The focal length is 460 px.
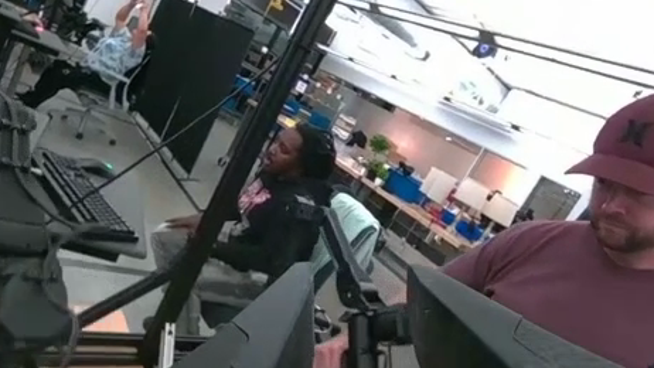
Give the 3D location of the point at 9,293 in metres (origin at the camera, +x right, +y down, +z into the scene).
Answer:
(-0.301, 0.104, 0.417)

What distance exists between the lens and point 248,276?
1.867 metres

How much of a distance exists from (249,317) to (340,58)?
19.449 feet

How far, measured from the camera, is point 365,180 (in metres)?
4.341

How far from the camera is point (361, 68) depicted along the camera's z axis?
5.824 metres

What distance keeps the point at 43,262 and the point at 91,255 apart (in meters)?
0.691

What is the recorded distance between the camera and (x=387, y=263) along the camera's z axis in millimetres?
4653

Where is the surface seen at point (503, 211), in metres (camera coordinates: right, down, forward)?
(1.523, 0.241, 4.006)

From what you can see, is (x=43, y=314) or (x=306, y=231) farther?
(x=306, y=231)

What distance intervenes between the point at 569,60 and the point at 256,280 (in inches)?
91.66

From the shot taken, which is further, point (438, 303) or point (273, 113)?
point (273, 113)

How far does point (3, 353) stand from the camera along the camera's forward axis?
0.422 metres

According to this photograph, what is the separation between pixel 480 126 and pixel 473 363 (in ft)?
19.282

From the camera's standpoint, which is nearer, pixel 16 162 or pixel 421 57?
pixel 16 162

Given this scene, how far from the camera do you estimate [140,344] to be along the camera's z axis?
35.30 inches

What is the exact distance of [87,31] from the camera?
13.612 ft

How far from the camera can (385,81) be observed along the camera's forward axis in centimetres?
584.3

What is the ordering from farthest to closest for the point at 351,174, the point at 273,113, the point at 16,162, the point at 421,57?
the point at 421,57 > the point at 351,174 > the point at 273,113 > the point at 16,162

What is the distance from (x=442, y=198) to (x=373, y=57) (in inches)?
94.68

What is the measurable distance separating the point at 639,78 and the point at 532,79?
119.38 inches

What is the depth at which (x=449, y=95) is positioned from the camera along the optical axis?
225.35 inches

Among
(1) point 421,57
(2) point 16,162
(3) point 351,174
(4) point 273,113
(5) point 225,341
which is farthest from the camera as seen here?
(1) point 421,57

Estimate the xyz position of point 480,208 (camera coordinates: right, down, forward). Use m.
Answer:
(1.345, 0.219, 4.062)
